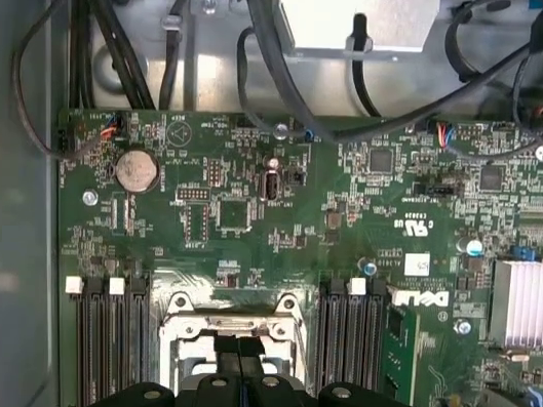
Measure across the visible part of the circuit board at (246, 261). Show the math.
Real span ≈ 22.8 cm
Opposite edges: (59, 261), (492, 262)
Span in the image = √((492 − 59)² + (262 − 261)²) = 433 px
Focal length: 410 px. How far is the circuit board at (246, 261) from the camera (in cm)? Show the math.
Distance from the camera = focal length × real span ÷ span in the image = 410 × 22.8 ÷ 433 = 21.6 cm
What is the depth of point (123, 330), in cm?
21.0
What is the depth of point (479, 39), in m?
0.218
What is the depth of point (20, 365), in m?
0.174
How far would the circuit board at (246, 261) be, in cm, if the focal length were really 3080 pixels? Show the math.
Distance from the camera = focal length × real span ÷ span in the image = 3080 × 22.8 ÷ 433 = 162.2 cm
